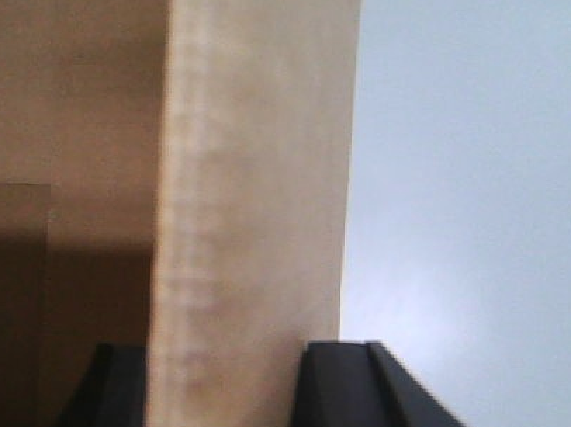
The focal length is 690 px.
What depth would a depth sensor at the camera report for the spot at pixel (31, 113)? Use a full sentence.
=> The distance between the camera and the spot at pixel (31, 113) comes out to 336 mm.
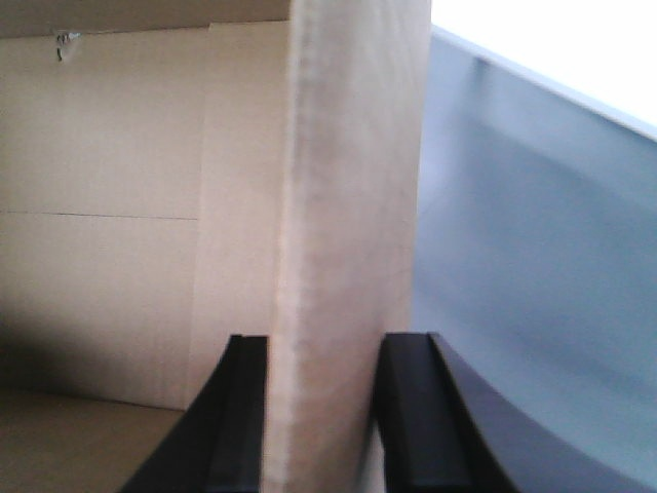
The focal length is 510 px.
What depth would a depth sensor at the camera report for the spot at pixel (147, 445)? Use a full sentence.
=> The distance between the camera and the spot at pixel (147, 445) comes out to 294 mm.
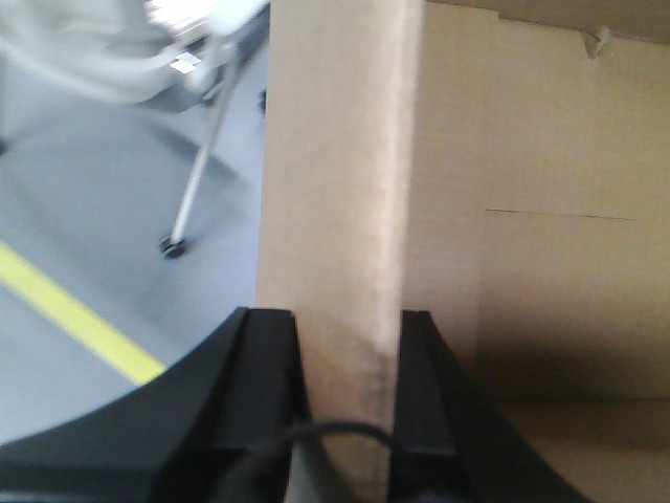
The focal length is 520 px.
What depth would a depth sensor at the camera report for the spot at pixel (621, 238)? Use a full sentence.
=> The distance between the camera and the spot at pixel (621, 238) comes out to 353 mm.
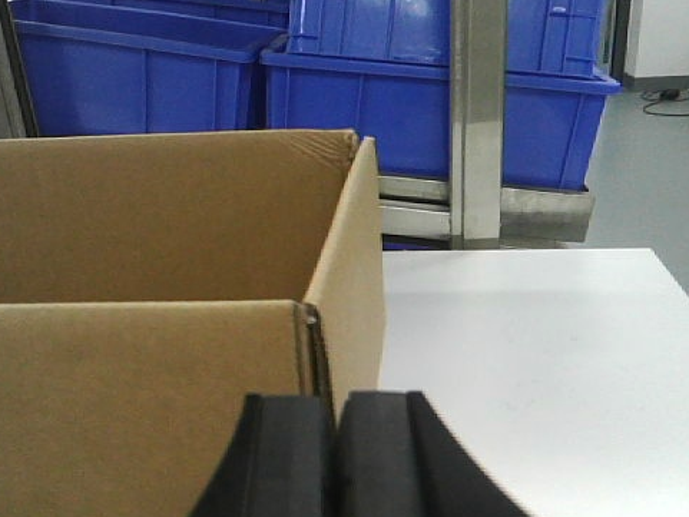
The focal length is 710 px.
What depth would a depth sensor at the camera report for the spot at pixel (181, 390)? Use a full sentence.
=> The distance between the camera and the spot at pixel (181, 390) comes out to 234 mm.
